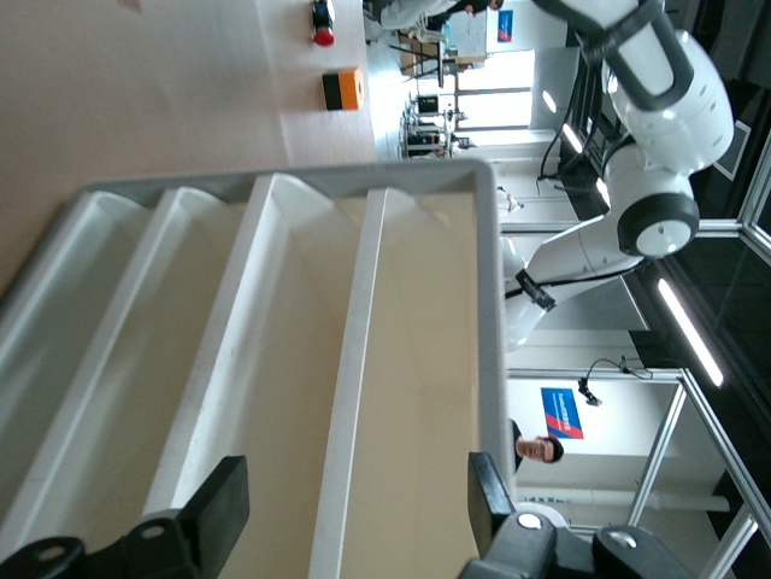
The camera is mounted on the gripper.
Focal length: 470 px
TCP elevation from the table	9.3 inches.
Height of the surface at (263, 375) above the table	6.4 inches.
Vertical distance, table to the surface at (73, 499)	3.4 inches.
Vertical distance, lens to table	10.7 inches.
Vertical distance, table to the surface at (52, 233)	0.0 inches.
